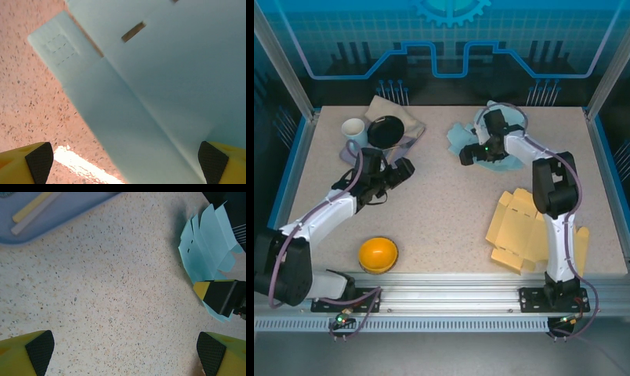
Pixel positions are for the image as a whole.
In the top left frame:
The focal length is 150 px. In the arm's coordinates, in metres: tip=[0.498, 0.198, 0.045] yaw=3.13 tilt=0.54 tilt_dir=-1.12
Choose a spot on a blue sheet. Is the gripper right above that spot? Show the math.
Blue sheet: at (161, 76)
Going straight down, the gripper lands at: (132, 139)
Error right in the image ≈ 0.021 m
Error up in the image ≈ 0.046 m
Image right, in the arm's axes = (cos(yaw), sin(yaw)) = (cos(3.13), sin(3.13)) = (-1.000, 0.012)
Image up, in the arm's axes = (-sin(yaw), cos(yaw)) = (-0.012, -1.000)
Move = error right × image right + error up × image up = 0.021 × (-1.000, 0.012) + 0.046 × (-0.012, -1.000) = (-0.022, -0.046) m
Target = tip + move = (0.498, 0.198) + (-0.022, -0.046) = (0.476, 0.152) m
Length of the move = √((-0.022)² + (-0.046)²) = 0.051 m
Lined up (within 0.02 m)? 0.051 ≥ 0.02, so no
